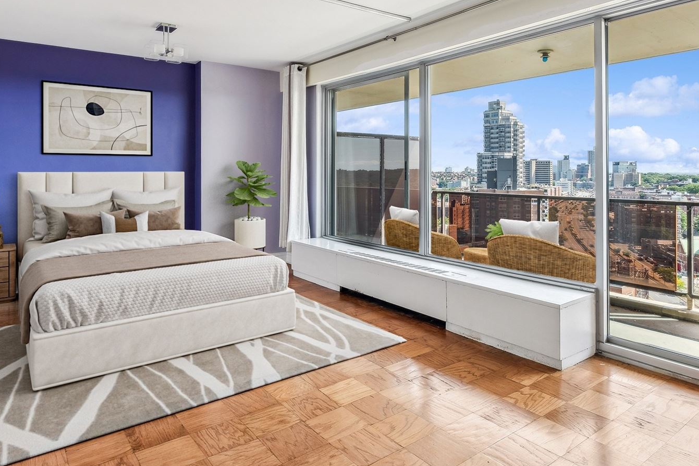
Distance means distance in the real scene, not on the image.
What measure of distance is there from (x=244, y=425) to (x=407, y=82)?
11.4 feet

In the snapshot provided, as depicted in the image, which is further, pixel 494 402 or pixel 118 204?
pixel 118 204

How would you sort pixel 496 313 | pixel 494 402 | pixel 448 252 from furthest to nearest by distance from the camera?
pixel 448 252 > pixel 496 313 > pixel 494 402

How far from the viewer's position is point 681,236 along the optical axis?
2.94m

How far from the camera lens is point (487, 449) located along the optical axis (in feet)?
7.28

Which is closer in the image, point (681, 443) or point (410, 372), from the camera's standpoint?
point (681, 443)

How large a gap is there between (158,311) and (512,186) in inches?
107

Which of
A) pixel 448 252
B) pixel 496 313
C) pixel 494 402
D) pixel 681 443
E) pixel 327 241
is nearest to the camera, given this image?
pixel 681 443

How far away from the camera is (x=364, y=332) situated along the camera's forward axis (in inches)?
151

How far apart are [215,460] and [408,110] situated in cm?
352

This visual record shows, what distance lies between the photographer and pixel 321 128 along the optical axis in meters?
5.96

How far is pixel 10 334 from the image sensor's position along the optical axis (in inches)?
150

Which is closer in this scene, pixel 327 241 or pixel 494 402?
pixel 494 402

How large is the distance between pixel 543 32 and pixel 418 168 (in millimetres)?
1648

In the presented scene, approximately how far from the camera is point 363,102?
5.40 m

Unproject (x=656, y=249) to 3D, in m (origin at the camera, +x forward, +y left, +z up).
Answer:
(3.03, -1.94, -0.10)

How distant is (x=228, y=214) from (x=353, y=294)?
6.85ft

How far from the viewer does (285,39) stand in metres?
4.83

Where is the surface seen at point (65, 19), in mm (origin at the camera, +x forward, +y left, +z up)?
(4187, 2435, 1834)

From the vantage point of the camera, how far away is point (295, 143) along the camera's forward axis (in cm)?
589

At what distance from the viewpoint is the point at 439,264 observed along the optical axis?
4343mm

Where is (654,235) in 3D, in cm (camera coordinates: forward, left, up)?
(304, -193, -1)

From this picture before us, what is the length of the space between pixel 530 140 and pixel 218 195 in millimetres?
3796
